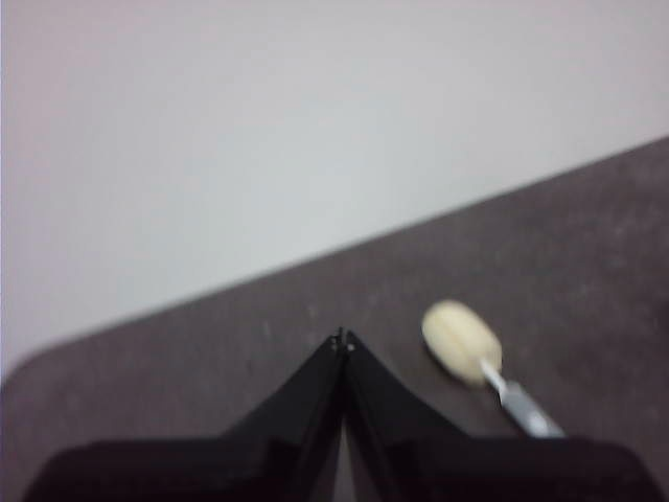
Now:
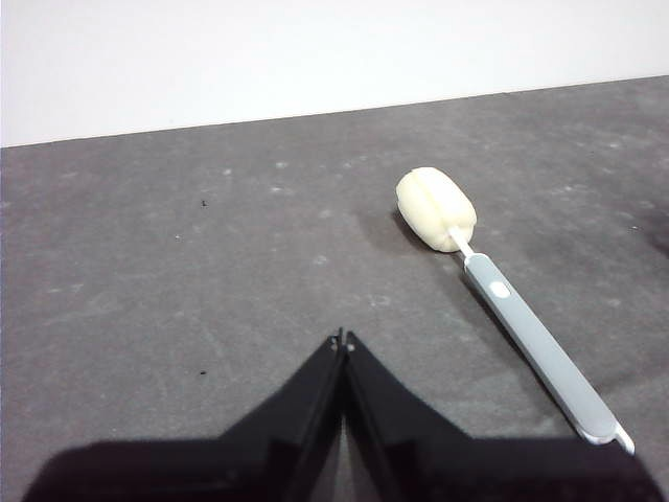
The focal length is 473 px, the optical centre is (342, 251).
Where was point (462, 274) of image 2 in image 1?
[498, 408]
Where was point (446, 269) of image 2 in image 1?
[482, 403]
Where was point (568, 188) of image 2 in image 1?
[583, 289]
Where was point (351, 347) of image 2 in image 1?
on the gripper
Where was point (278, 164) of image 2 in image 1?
[310, 311]
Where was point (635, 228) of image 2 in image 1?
[656, 323]
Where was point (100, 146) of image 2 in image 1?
[151, 322]
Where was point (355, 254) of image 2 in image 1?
hidden
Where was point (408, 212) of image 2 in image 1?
[436, 349]
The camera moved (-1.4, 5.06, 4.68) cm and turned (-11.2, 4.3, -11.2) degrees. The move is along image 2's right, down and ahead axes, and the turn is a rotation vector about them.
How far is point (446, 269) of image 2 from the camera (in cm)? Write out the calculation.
In image 1: (482, 403)
Lens distortion: small
Corrected for the turn = (482, 403) rotated by (11.2, -4.3, 11.2) degrees = (418, 324)
Shift in y = 324 - 269 = 55 px
Pixels from centre = 324 - 251 = 73 px
Depth = (focal length * move down - pixels from centre * move ahead) / shift = (473 * 5.06 - 73 * 4.68) / 55 = (2393.38 - 341.64) / 55 = 2051.74 / 55 = 37.3 cm
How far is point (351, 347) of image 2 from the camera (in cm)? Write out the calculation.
In image 1: it moves with the camera, so can't triangulate
Depth ≈ 11.9 cm
